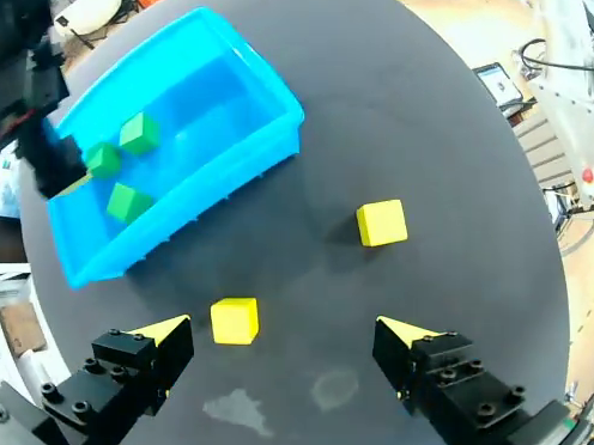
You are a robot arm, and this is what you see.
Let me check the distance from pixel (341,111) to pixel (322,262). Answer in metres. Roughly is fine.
0.14 metres
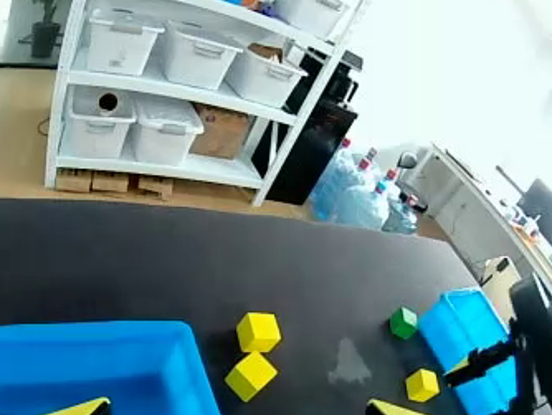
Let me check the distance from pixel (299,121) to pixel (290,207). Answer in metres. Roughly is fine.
0.59 metres
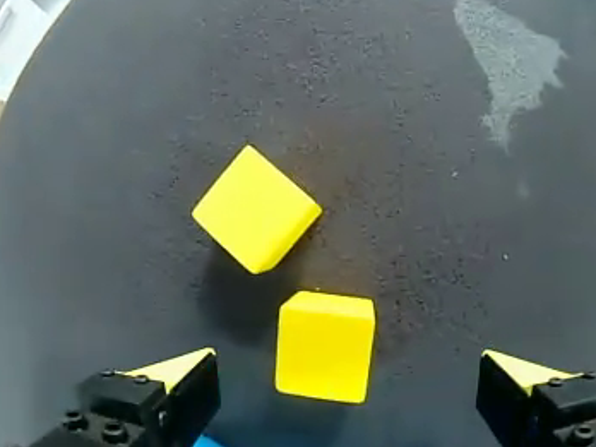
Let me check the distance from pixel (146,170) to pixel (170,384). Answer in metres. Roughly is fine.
0.10 metres
